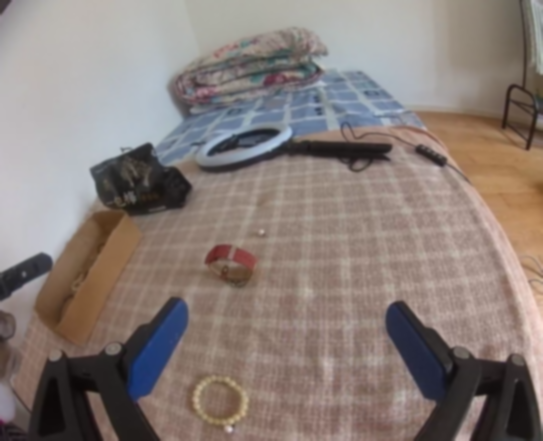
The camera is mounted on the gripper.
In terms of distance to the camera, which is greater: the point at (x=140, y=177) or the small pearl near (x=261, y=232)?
The point at (x=140, y=177).
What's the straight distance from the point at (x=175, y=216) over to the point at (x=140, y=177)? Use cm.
11.6 cm.
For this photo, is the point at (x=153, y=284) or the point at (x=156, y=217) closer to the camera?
The point at (x=153, y=284).
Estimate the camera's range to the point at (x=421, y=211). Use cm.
29.4 cm.
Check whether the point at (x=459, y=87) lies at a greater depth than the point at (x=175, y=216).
Yes.
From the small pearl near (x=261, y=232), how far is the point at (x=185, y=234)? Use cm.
14.3 cm.
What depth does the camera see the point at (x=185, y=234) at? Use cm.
39.2 cm.
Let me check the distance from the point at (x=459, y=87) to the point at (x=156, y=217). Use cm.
195.8 cm.
